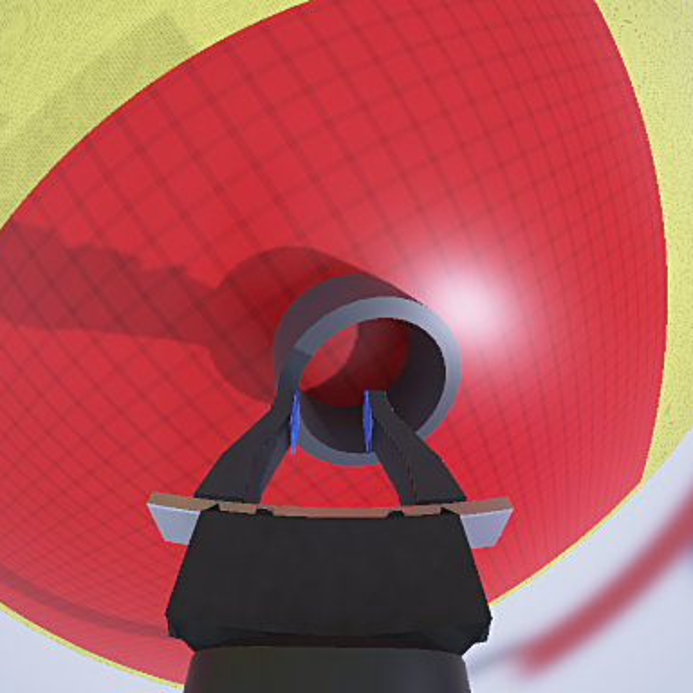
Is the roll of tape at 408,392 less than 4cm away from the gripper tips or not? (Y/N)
N
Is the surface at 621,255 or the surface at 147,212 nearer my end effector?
The surface at 147,212
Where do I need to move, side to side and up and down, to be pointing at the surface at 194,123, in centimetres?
Left 6.9cm, up 13.2cm
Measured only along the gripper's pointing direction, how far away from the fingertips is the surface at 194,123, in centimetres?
4.2cm
